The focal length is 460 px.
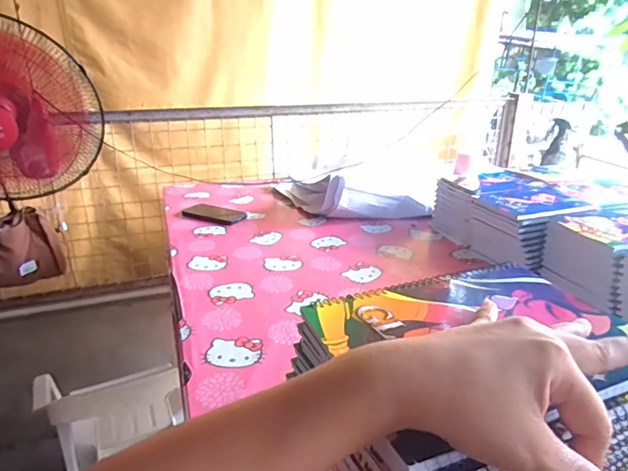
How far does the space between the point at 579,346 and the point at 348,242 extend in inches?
32.90

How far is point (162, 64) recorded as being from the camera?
1.620 metres

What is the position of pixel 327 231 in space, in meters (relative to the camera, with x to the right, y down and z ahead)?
(0.033, -0.011, 1.141)

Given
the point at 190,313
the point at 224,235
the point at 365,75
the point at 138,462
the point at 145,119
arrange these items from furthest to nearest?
the point at 365,75 > the point at 145,119 > the point at 224,235 > the point at 190,313 > the point at 138,462

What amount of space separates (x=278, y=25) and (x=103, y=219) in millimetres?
978

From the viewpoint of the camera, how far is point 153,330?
5.186ft

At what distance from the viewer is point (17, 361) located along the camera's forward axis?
1560mm

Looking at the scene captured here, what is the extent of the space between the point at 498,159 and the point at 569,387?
186.9cm

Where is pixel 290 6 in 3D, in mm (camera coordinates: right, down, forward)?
(-90, -879, 1780)

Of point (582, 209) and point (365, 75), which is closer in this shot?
point (582, 209)

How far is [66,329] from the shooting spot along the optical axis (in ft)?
5.131

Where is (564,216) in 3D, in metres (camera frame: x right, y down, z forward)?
(0.476, -0.037, 0.862)

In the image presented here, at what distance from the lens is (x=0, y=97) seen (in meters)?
1.196

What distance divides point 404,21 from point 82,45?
1260 mm

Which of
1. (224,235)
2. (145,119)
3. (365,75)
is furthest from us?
(365,75)

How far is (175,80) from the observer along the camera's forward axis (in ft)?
5.387

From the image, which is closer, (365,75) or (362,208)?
(362,208)

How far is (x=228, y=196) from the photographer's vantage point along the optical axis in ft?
4.630

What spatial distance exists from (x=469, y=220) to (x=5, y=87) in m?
1.189

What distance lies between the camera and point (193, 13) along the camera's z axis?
5.310 feet

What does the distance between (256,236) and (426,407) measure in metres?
0.915

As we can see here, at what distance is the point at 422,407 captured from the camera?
20.4 centimetres

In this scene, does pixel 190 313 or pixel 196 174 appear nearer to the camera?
pixel 190 313
